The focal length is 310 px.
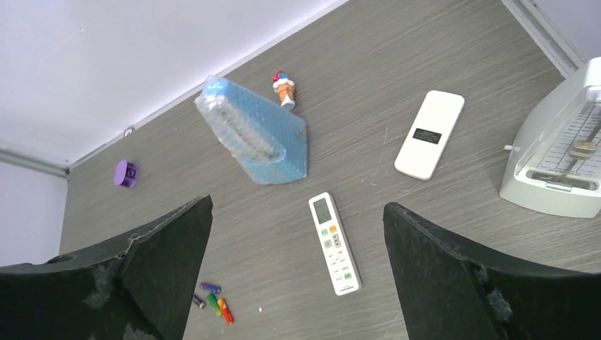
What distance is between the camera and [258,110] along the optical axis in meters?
0.43

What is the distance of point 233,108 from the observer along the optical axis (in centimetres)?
38.6

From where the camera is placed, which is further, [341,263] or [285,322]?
[285,322]

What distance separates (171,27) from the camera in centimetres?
61.7

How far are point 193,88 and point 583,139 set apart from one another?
2.401 ft

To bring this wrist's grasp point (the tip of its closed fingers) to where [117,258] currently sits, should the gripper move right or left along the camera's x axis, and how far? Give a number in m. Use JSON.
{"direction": "left", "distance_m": 0.043}

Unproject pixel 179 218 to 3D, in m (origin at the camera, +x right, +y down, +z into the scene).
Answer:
(-0.045, 0.017, 0.112)

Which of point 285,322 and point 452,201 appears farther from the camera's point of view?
point 285,322

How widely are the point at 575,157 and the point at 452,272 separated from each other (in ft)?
0.94

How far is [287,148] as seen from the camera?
47.8 centimetres

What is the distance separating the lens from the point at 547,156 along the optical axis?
0.29 meters

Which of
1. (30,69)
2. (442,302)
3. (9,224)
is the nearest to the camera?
(442,302)

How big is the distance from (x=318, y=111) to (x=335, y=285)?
0.30m

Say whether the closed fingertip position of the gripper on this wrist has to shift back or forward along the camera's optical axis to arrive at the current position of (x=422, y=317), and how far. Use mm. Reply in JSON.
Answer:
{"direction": "back", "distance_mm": 48}

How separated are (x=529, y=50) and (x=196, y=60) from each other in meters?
0.63

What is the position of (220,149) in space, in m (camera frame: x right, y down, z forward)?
(-0.171, -0.046, 0.639)

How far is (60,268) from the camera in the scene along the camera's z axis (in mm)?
61

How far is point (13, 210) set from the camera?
0.79 m

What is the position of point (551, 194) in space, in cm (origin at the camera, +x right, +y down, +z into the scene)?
(26.5, 2.5, 32.2)

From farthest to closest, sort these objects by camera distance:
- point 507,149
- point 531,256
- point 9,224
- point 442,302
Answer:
point 9,224 > point 507,149 > point 531,256 > point 442,302

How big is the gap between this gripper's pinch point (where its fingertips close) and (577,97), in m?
0.23

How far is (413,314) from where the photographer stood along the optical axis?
109 mm

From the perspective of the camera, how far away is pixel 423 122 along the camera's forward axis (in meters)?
0.45

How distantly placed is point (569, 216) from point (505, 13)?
309 mm

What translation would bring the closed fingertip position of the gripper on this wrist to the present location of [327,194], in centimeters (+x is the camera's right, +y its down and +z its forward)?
(4.3, 1.9, 32.6)

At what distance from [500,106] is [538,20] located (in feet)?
0.46

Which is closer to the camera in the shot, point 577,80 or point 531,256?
point 577,80
